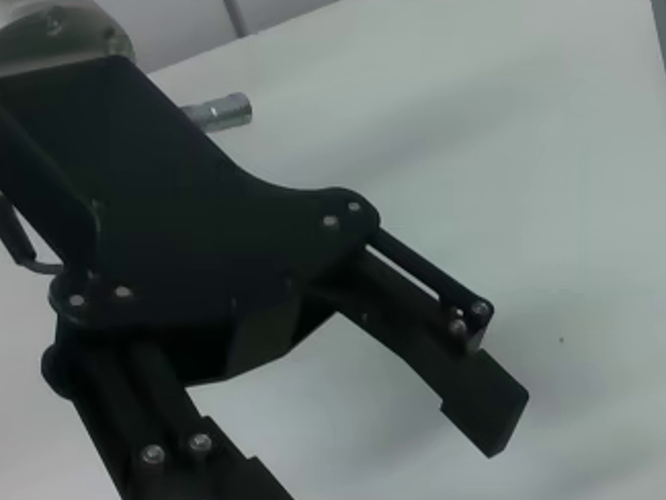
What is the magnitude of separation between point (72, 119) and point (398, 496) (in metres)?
0.156

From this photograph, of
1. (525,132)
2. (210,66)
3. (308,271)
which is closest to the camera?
(308,271)

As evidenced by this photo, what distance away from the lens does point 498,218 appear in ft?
1.610

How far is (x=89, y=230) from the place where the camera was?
0.929 feet

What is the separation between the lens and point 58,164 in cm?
29.7

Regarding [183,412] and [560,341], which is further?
[560,341]

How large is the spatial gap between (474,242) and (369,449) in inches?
4.40

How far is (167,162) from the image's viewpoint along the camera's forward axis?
30.4 cm

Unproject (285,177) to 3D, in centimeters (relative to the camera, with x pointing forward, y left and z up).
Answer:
(57.8, 2.2, 3.4)

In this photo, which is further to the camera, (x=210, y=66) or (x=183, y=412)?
(x=210, y=66)

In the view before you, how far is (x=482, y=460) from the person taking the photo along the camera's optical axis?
38.5cm

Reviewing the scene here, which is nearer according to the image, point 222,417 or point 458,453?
point 458,453

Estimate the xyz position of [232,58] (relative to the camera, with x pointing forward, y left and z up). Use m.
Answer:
(0.708, 0.056, 0.108)

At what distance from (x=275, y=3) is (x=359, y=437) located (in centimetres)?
41.3

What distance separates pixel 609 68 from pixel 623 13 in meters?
0.054

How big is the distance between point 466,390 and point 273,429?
148 millimetres

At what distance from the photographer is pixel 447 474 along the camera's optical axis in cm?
38.6

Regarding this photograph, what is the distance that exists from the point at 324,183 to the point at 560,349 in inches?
7.00

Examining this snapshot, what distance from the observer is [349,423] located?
0.421 metres

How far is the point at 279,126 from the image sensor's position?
621 millimetres

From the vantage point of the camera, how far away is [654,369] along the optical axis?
0.391 metres

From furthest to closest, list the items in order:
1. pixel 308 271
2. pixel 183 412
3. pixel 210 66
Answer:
pixel 210 66 → pixel 308 271 → pixel 183 412

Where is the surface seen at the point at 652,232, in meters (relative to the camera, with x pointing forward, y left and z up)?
(0.450, -0.117, 0.006)
